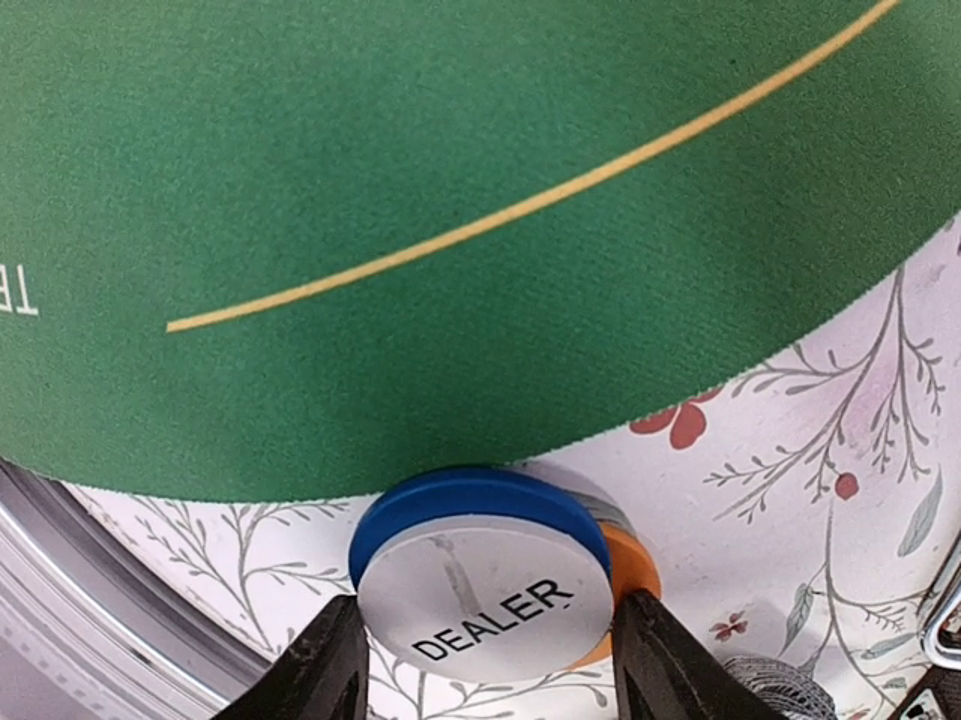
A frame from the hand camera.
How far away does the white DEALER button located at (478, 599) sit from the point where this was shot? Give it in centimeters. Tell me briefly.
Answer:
Measured from the camera, the white DEALER button located at (478, 599) is 8 cm away.
